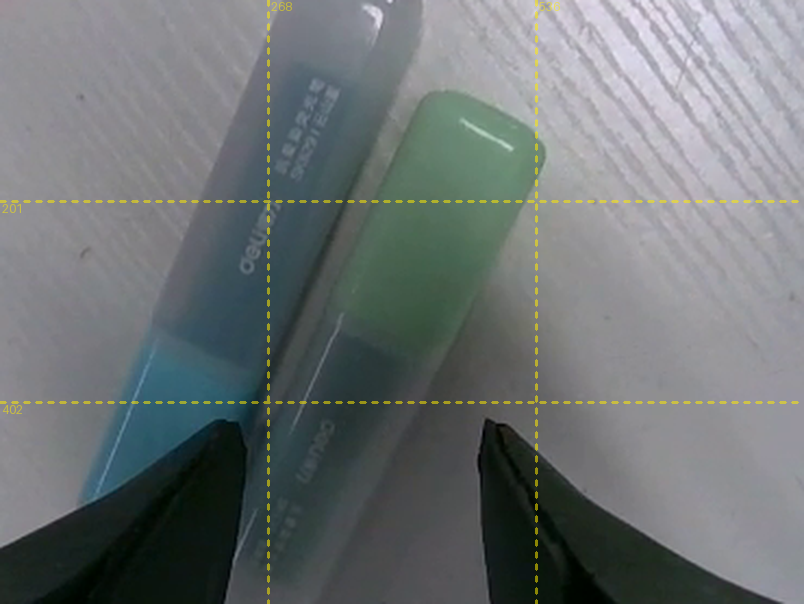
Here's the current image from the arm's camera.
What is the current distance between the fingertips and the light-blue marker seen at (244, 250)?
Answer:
4.1 centimetres
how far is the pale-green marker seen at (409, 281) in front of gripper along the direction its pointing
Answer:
2.3 centimetres
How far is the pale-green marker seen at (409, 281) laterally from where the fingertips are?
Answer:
Right: 0.9 centimetres
